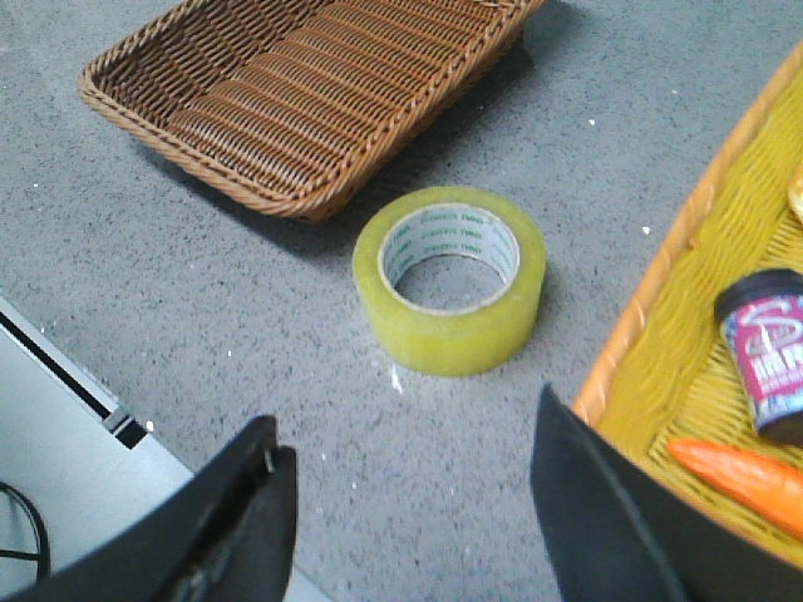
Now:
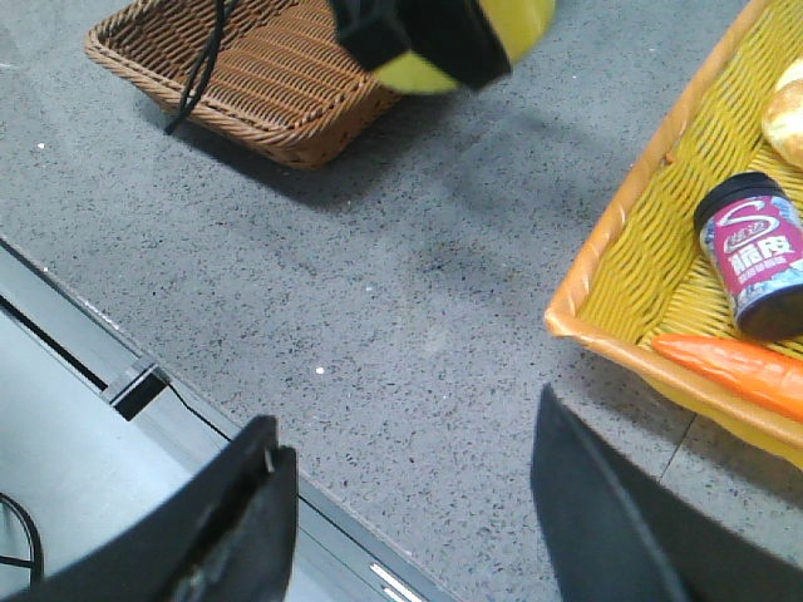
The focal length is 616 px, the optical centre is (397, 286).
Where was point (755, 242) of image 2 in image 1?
[780, 350]
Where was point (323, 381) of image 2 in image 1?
[326, 470]
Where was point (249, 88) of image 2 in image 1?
[251, 128]
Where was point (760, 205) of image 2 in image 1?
[787, 307]
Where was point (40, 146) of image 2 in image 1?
[35, 185]
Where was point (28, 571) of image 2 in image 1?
[34, 563]
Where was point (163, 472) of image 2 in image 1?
[167, 468]
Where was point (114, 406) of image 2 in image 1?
[116, 436]
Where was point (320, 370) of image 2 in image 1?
[324, 456]
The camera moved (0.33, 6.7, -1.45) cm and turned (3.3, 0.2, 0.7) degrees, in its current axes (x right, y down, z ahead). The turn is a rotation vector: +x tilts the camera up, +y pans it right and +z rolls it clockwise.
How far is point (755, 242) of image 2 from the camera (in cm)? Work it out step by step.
Match in image 1: (780, 350)
Lens distortion: small
With the camera's turn undone = (780, 350) rotated by (-3.3, -0.2, -0.7) degrees = (781, 381)
Shift in y = 381 - 242 = 139 px
Pixels from centre = 381 - 286 = 95 px
Depth = (focal length * move down - pixels from centre * move ahead) / shift = (616 * 6.7 - 95 * (-1.45)) / 139 = (4127.2 - (-137.75)) / 139 = 4264.95 / 139 = 30.7 cm
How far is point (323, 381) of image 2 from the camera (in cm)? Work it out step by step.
Match in image 1: (326, 470)
Lens distortion: small
With the camera's turn undone = (326, 470) rotated by (-3.3, -0.2, -0.7) degrees = (325, 510)
Shift in y = 510 - 381 = 129 px
Pixels from centre = 510 - 286 = 224 px
Depth = (focal length * move down - pixels from centre * move ahead) / shift = (616 * 6.7 - 224 * (-1.45)) / 129 = (4127.2 - (-324.8)) / 129 = 4452 / 129 = 34.5 cm
